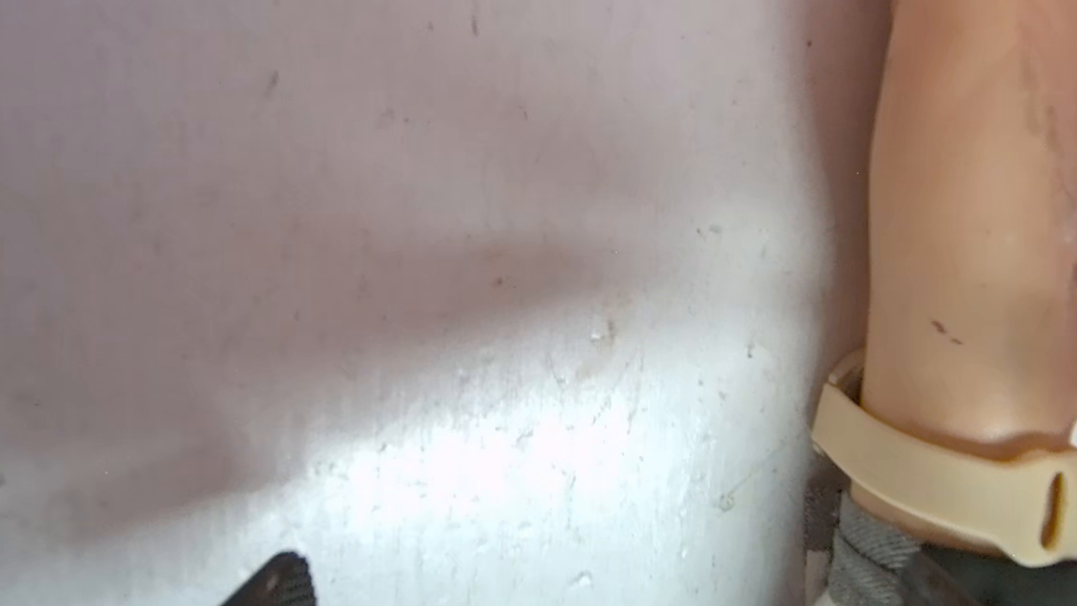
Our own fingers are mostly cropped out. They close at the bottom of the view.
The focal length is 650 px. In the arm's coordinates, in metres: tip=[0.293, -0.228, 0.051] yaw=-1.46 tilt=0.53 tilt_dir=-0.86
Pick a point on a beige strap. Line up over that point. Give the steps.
Beige strap: pixel (1032, 506)
Going straight down, the gripper lands at: (506, 468)
Offset right in the picture ~ 0.093 m
Offset up in the picture ~ -0.007 m
Picture right, in the arm's axes = (cos(yaw), sin(yaw)) = (cos(-1.46), sin(-1.46)) = (0.111, -0.994)
Picture up, in the arm's axes = (-sin(yaw), cos(yaw)) = (0.994, 0.111)
Move = offset right * picture right + offset up * picture up = 0.093 * (0.111, -0.994) + (-0.007) * (0.994, 0.111) = (0.003, -0.093) m
New position = tip + move = (0.293, -0.228) + (0.003, -0.093) = (0.296, -0.321) m
Length of the move = sqrt(0.003**2 + (-0.093)**2) = 0.093 m
Lined up before moving (within 0.02 m)? 0.093 >= 0.02, so no
